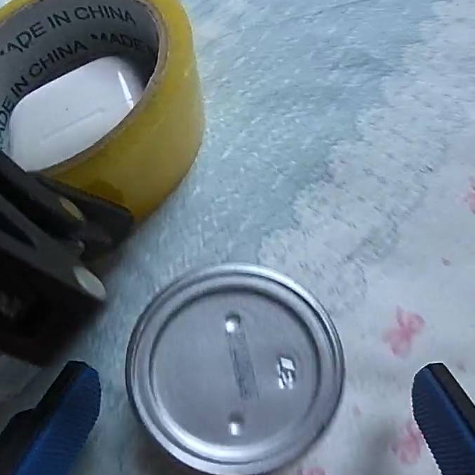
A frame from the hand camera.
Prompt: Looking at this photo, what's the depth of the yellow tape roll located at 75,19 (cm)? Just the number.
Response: 13.3

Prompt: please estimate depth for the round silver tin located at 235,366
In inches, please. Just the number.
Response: 3.9

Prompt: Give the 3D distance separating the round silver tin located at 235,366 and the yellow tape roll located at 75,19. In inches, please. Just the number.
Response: 5.3

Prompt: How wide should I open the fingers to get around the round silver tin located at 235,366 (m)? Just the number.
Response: 0.052

